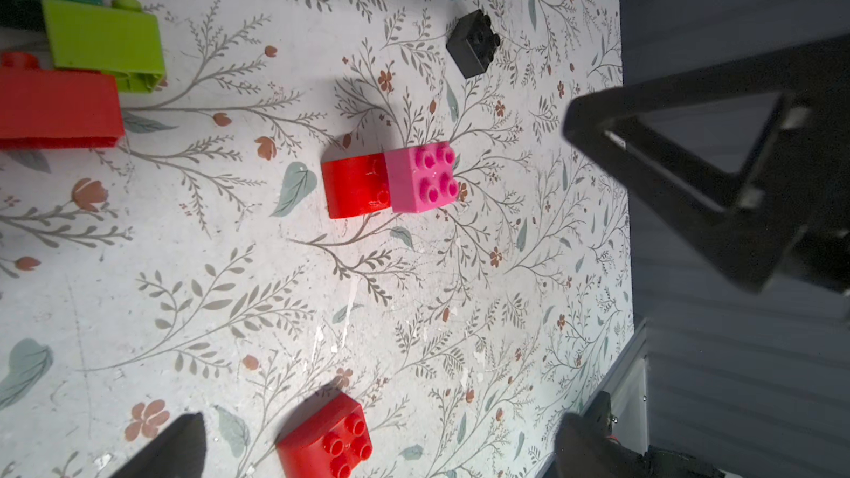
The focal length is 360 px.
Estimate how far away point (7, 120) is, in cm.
10.6
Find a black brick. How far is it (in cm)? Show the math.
Pixel: (474, 43)
Edges: (451, 56), (495, 32)
Span in the image = sqrt((495 - 451)^2 + (56 - 32)^2) = 50 px
Real span: about 3.9 cm
Distance from the camera = focal length * real span / span in the image = 360 * 3.9 / 50 = 28.1 cm
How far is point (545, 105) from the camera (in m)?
0.383
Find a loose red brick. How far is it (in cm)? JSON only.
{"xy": [324, 447], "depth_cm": 19.8}
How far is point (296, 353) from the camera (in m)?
0.206
